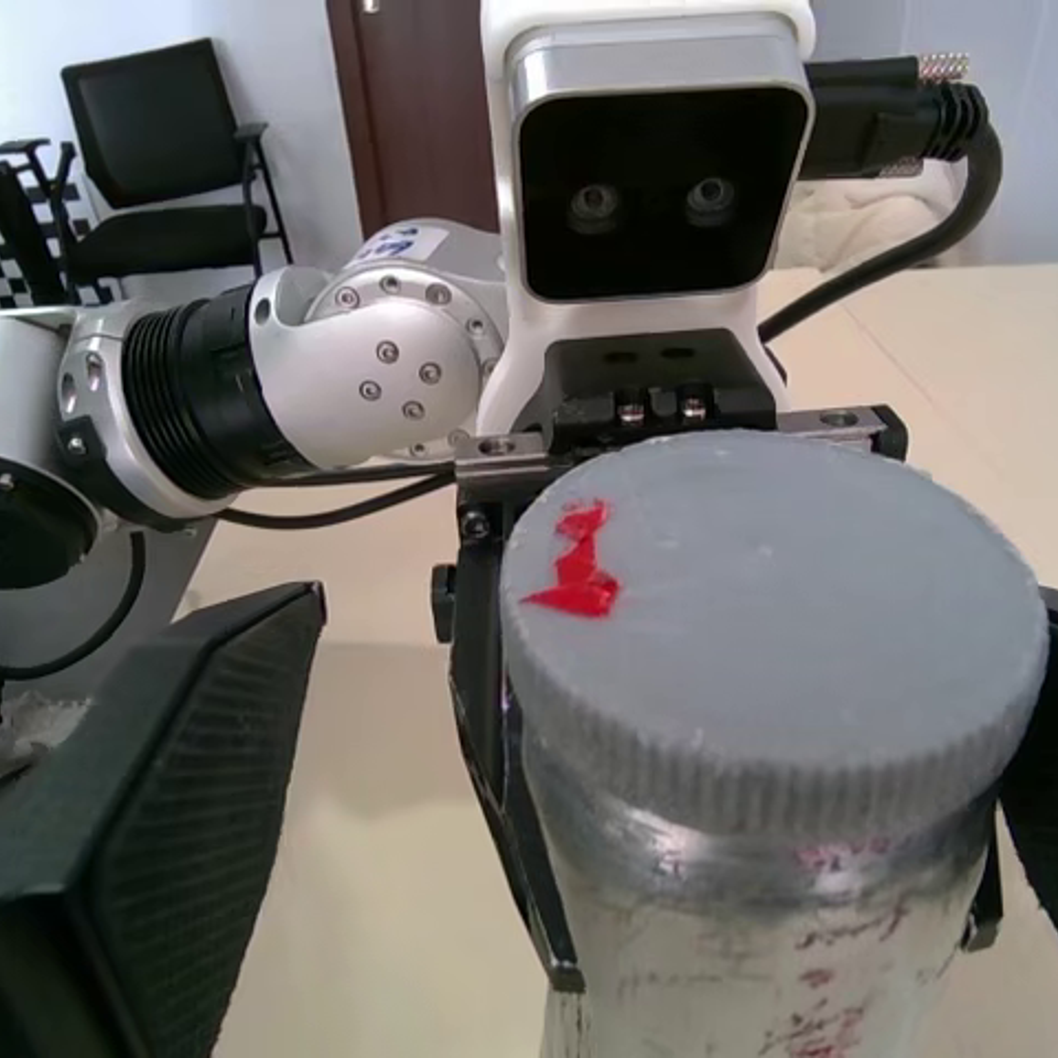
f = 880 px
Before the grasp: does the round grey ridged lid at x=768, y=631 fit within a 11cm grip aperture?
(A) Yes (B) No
A
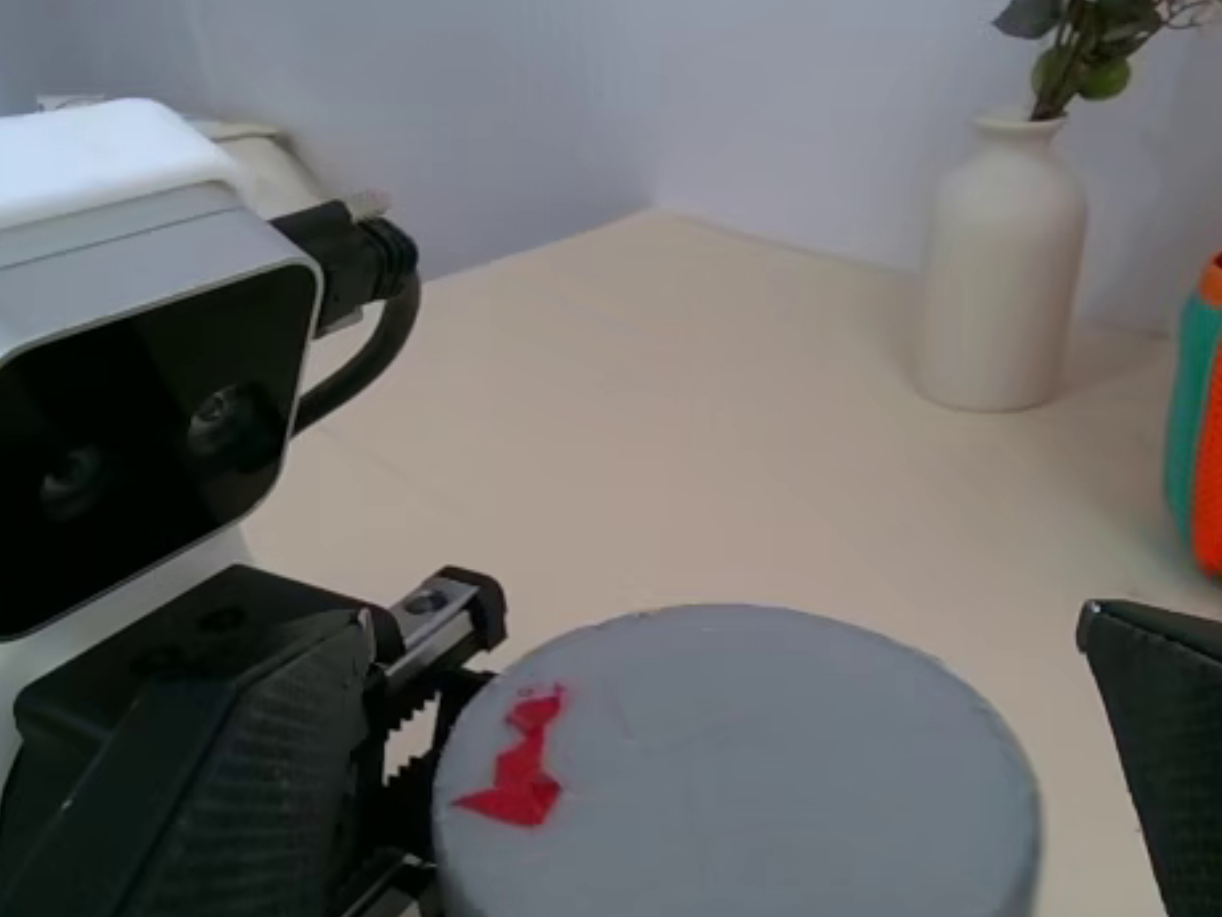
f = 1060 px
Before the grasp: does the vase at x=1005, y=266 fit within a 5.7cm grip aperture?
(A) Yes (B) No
B
